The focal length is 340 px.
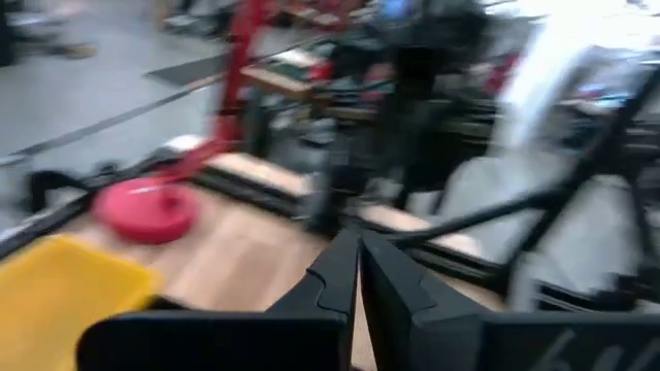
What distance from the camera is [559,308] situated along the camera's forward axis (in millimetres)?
665

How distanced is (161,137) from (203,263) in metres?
2.46

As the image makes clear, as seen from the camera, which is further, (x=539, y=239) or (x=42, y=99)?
(x=42, y=99)

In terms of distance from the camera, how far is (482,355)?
39mm

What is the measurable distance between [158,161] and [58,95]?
2839mm

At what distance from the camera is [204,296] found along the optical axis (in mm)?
450

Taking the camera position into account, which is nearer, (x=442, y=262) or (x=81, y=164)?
(x=442, y=262)

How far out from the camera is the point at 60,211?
0.48m

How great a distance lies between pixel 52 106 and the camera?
2488 millimetres

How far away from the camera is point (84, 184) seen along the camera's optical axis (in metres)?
0.51

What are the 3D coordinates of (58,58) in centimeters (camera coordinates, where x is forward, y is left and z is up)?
(326.6, 271.0, 128.8)

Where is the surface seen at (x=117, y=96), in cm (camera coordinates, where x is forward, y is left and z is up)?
(297.4, 193.5, 82.8)

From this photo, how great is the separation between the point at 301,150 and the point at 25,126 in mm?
1842

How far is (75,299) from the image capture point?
0.33 metres

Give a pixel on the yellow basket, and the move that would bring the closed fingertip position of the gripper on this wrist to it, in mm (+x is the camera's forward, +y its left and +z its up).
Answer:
(62, 278), offset (210, 272, -69)

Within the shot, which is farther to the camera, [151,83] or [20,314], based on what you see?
[151,83]

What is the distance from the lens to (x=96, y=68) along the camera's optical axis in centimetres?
335.3

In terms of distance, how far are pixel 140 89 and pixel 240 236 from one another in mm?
3356
